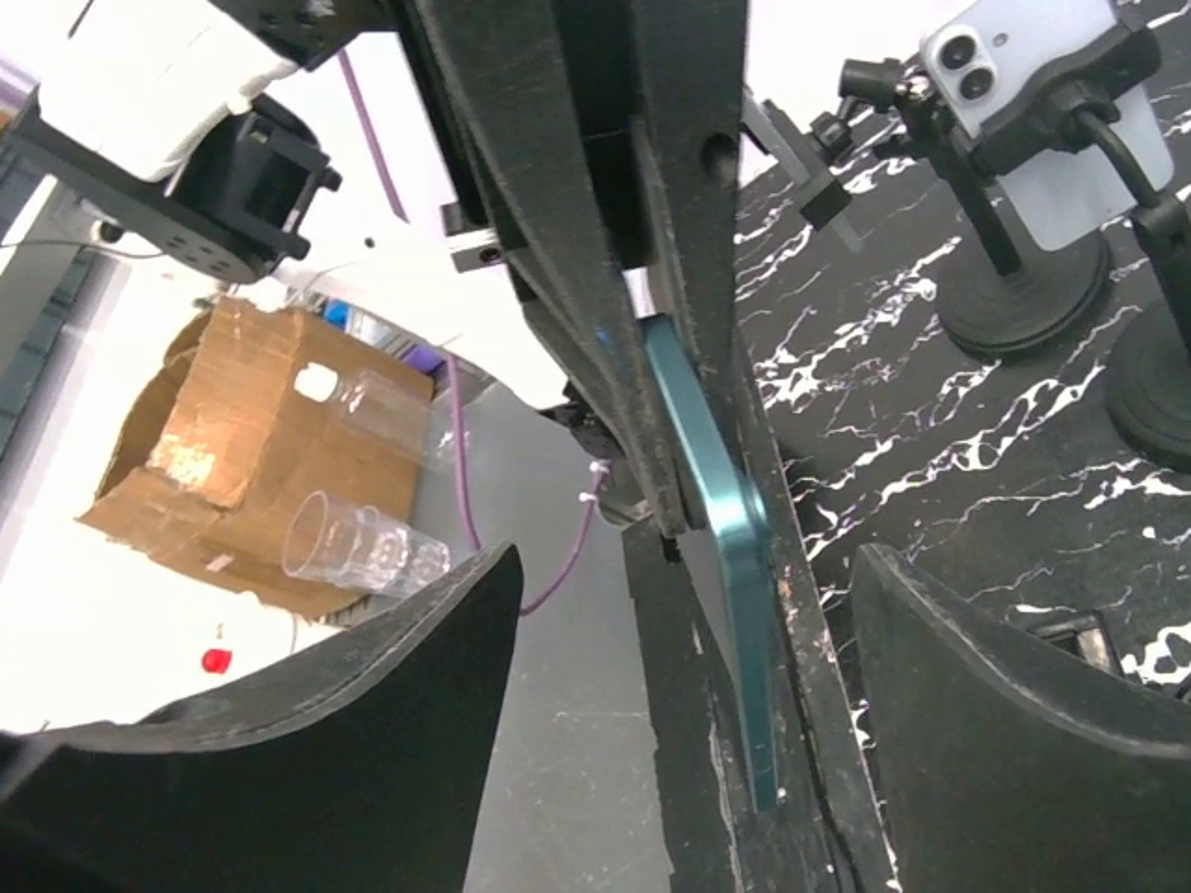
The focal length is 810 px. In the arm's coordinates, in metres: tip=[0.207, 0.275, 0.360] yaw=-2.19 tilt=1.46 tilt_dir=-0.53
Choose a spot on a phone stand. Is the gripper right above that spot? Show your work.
Phone stand: at (1020, 293)
Spot straight below the gripper: (1135, 807)
Offset right in the picture ~ 0.019 m, after correcting for the viewing angle (in raw pixels, the point is left of the landing spot)
Offset up in the picture ~ 0.299 m
Picture right, in the arm's axes = (cos(yaw), sin(yaw)) = (cos(-2.19), sin(-2.19)) = (-0.580, -0.814)
Picture up, in the arm's axes = (-sin(yaw), cos(yaw)) = (0.814, -0.580)
Move = offset right * picture right + offset up * picture up = 0.019 * (-0.580, -0.814) + 0.299 * (0.814, -0.580) = (0.232, -0.189) m
Goal = tip + move = (0.207, 0.275) + (0.232, -0.189) = (0.439, 0.086) m
Length of the move = sqrt(0.232**2 + (-0.189)**2) = 0.299 m
Lined up (within 0.02 m)? 0.299 >= 0.02, so no
